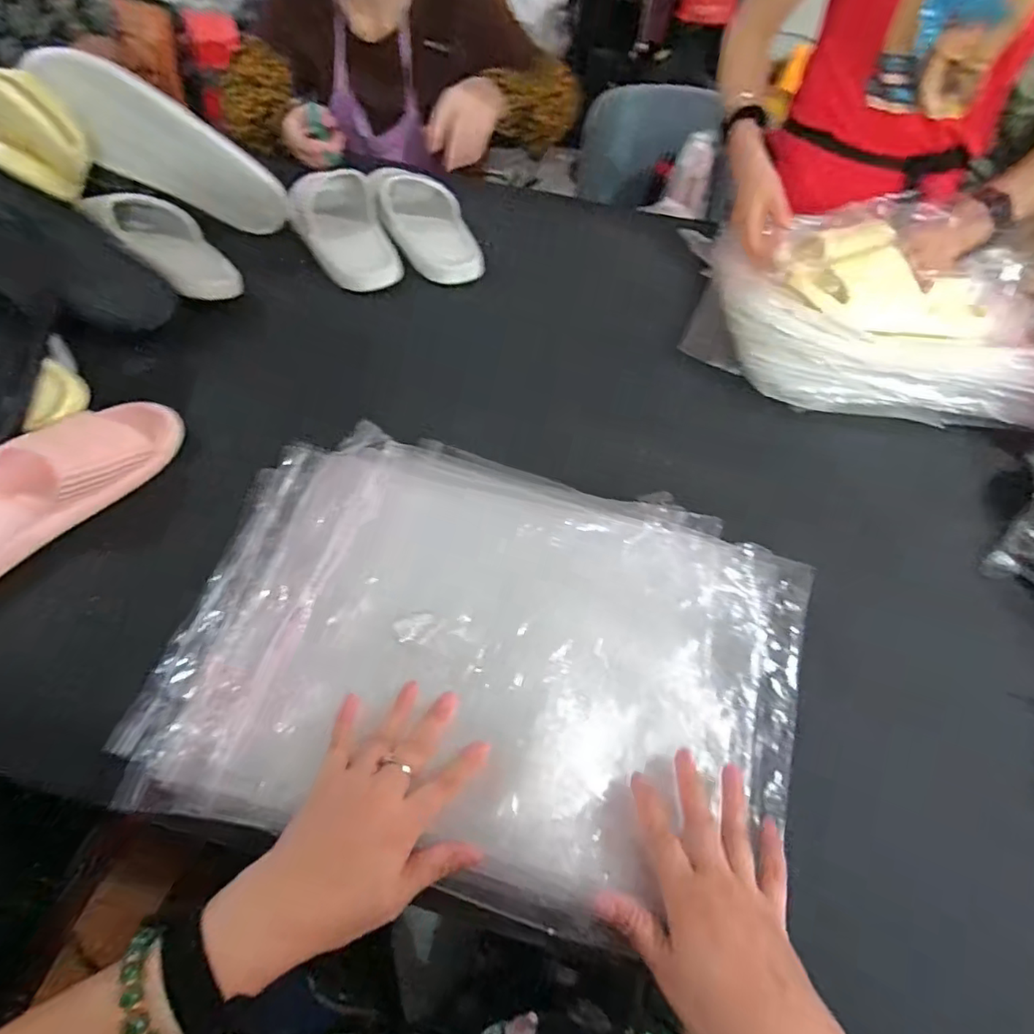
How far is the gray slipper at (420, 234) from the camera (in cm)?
81.7
